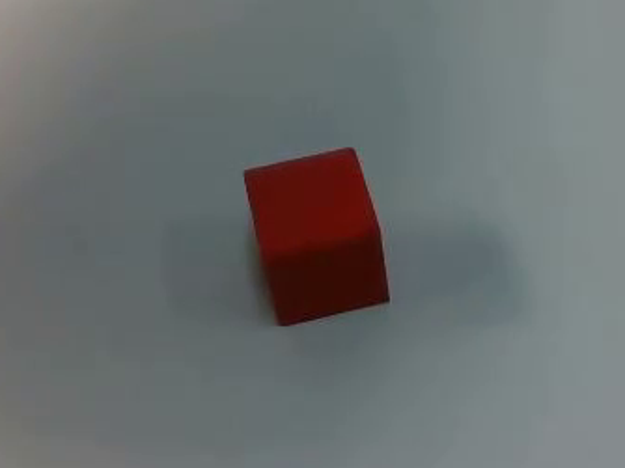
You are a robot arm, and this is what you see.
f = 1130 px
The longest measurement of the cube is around 6.8 cm.
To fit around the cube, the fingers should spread 4.9 cm.
